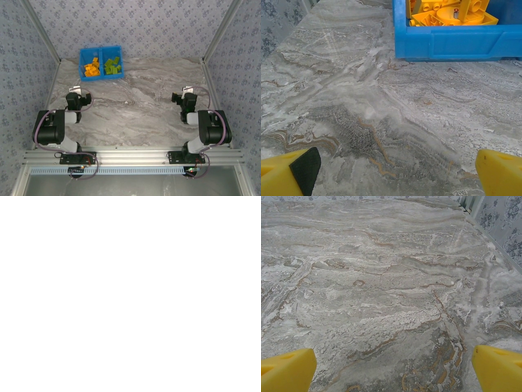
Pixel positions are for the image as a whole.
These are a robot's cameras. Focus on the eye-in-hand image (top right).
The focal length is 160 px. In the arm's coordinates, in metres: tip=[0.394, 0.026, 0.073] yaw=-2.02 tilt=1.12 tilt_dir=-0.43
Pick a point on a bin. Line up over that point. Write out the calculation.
Bin: at (456, 43)
Spot straight below the gripper: (397, 179)
Offset right in the picture ≈ 0.067 m
Offset up in the picture ≈ 0.127 m
Picture right, in the arm's axes = (cos(yaw), sin(yaw)) = (cos(-2.02), sin(-2.02)) = (-0.434, -0.901)
Picture up, in the arm's axes = (-sin(yaw), cos(yaw)) = (0.901, -0.434)
Move = offset right × picture right + offset up × picture up = 0.067 × (-0.434, -0.901) + 0.127 × (0.901, -0.434) = (0.085, -0.115) m
Goal = tip + move = (0.394, 0.026) + (0.085, -0.115) = (0.479, -0.089) m
Distance to move = √(0.085² + (-0.115)²) = 0.143 m
Lined up to begin with (within 0.02 m)? 0.143 ≥ 0.02, so no
